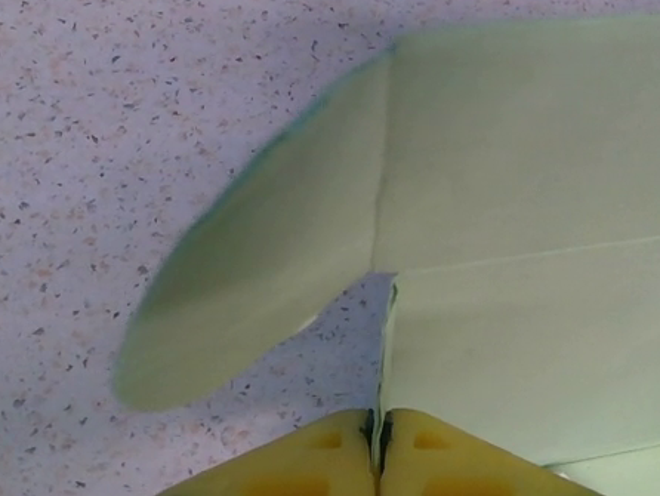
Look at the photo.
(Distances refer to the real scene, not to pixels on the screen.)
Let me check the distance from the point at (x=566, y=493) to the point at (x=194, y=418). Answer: around 15.6 cm
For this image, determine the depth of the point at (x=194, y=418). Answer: around 19.9 cm
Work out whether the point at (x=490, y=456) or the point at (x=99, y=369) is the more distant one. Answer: the point at (x=99, y=369)
